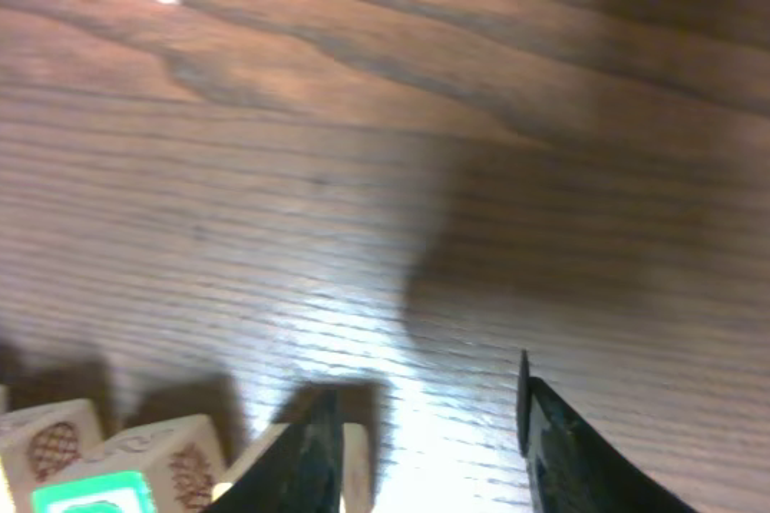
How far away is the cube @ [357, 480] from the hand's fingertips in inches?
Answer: The distance separating the cube @ [357, 480] from the fingertips is 2 inches.
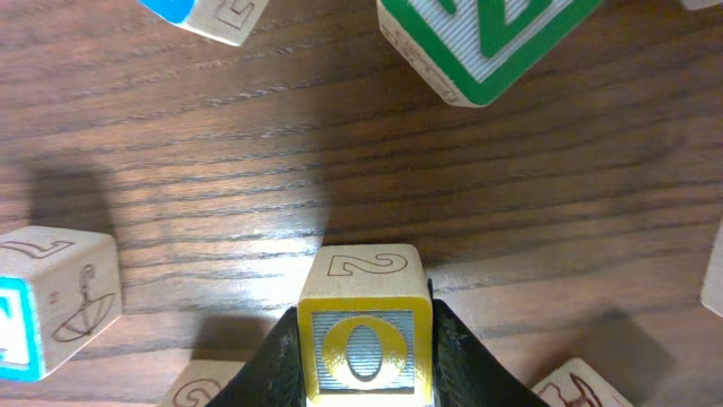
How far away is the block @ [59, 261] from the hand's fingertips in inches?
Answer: The distance separating the block @ [59, 261] from the fingertips is 3 inches.
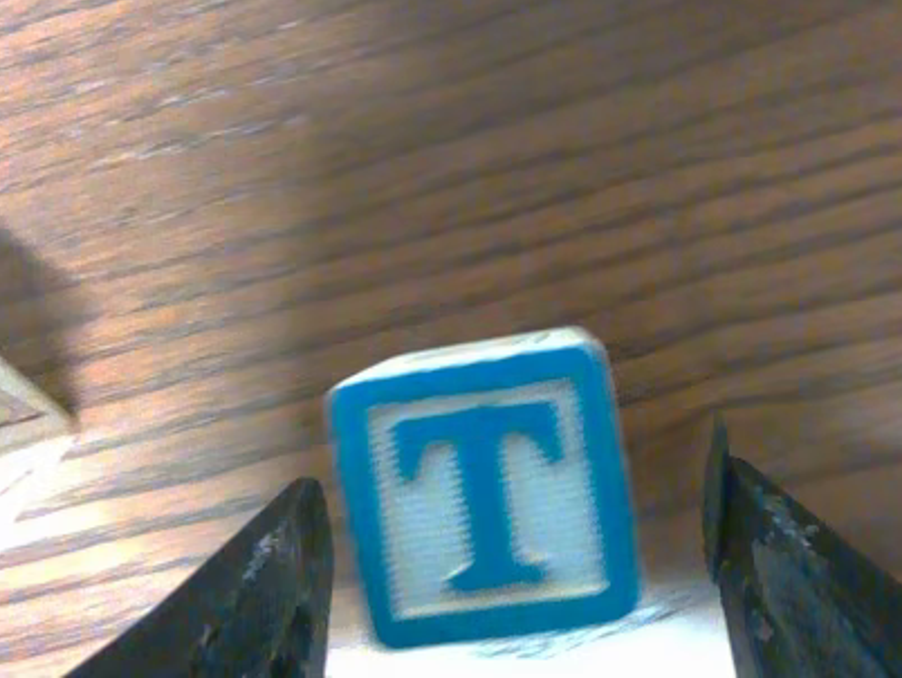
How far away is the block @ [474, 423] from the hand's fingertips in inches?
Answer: The distance separating the block @ [474, 423] from the fingertips is 1 inch.
